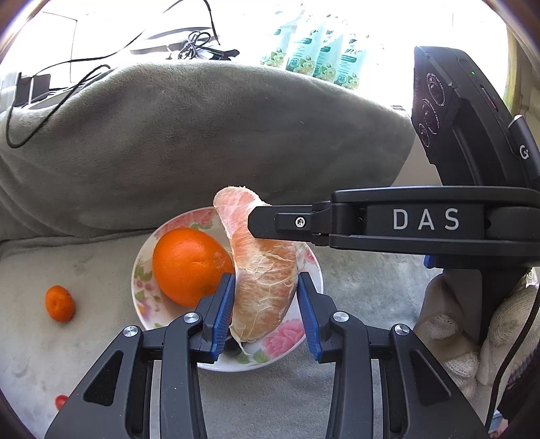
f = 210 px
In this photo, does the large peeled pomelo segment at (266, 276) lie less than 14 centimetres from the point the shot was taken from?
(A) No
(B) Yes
(B)
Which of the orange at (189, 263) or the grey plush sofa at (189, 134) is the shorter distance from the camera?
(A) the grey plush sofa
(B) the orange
(B)
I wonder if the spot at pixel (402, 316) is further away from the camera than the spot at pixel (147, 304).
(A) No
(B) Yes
(B)
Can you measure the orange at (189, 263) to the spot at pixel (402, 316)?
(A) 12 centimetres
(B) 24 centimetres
(B)
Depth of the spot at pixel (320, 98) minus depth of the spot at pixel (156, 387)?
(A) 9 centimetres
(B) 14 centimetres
(A)
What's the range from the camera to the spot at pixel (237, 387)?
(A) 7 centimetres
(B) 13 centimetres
(B)
